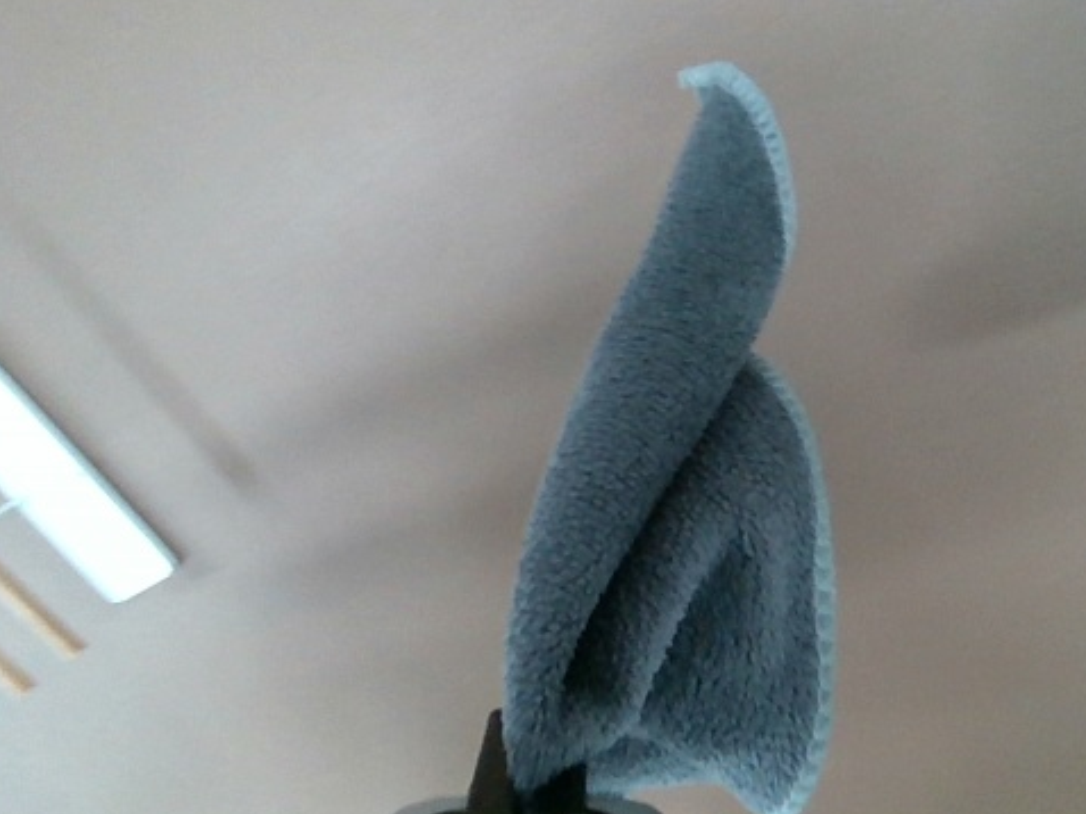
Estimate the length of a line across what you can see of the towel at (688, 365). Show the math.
Real span ≈ 11.8 cm
Edges: (661, 784), (709, 65)
Span in pixels = √((709 - 661)² + (784 - 65)²) = 721 px
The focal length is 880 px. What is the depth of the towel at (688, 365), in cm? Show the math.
Depth = focal length · real span / span in pixels = 880 · 11.8 / 721 = 14.4 cm
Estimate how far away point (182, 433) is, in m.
0.638
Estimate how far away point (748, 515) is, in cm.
14.4
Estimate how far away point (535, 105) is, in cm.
43.2
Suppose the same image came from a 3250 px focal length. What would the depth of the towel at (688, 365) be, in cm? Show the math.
Depth = focal length · real span / span in pixels = 3250 · 11.8 / 721 = 53.2 cm
